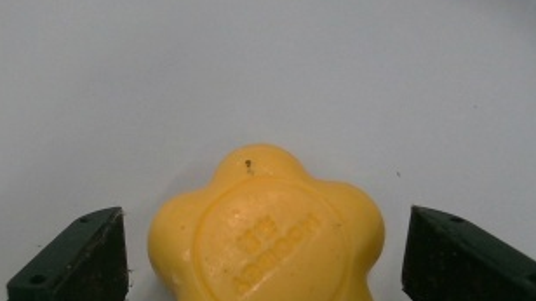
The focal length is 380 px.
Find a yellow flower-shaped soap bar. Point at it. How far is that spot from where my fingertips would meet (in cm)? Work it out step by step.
Where the fingertips would meet: pixel (260, 228), depth ≈ 11.2 cm
Yellow flower-shaped soap bar: pixel (265, 240), depth ≈ 9.2 cm
Ahead = object depth - fingertip depth = 9.2 - 11.2 = -2.0 cm
Right of the fingertips ≈ -0.1 cm
Down from the fingertips ≈ 0.2 cm
Straight-line distance = √(ahead² + right² + down²) = √((-2.0)² + (-0.1)² + 0.2²) = 2.0 cm
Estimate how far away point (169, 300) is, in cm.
12.2
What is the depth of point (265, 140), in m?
0.14
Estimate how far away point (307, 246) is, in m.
0.09
